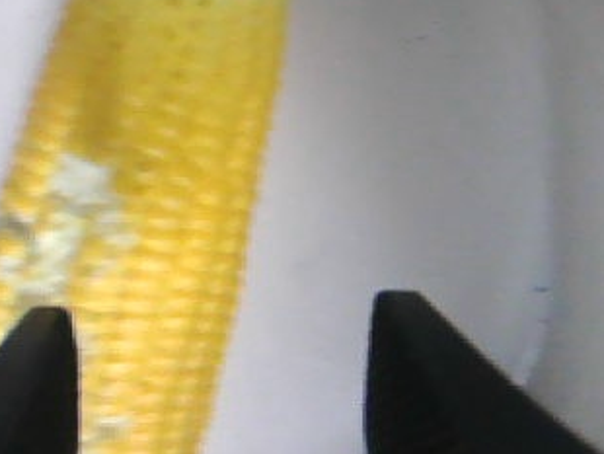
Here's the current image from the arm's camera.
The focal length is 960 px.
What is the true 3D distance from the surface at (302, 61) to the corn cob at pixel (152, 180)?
~4.2 cm

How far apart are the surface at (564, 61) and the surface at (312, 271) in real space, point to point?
~6.2 cm

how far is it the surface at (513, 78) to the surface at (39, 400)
~11.1 cm

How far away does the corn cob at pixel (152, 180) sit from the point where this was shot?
~16.2 cm

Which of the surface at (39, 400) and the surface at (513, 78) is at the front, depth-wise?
the surface at (39, 400)

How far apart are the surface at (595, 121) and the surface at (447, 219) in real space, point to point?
~3.2 cm

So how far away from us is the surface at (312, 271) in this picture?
~19.6 cm

